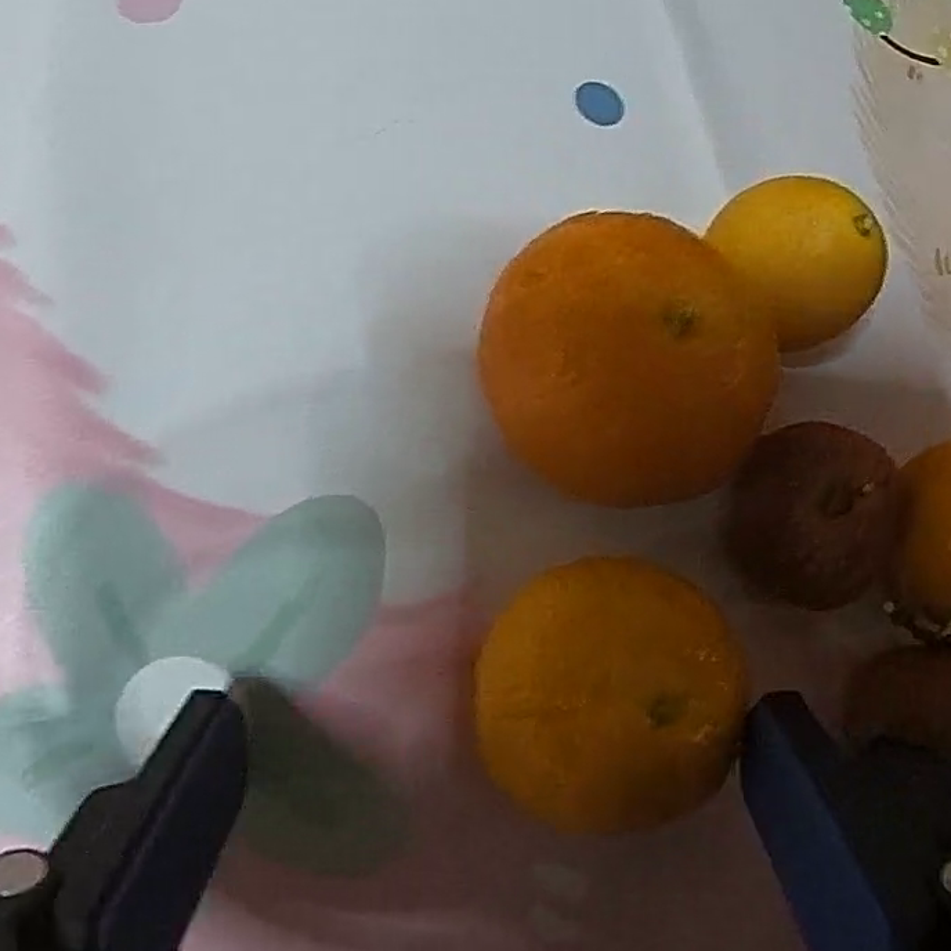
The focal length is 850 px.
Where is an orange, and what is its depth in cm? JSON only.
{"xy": [608, 690], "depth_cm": 10.6}
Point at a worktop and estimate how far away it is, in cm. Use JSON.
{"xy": [212, 102], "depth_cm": 13.4}
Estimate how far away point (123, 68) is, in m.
0.130
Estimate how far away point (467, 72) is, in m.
0.149
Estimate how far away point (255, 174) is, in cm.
13.5
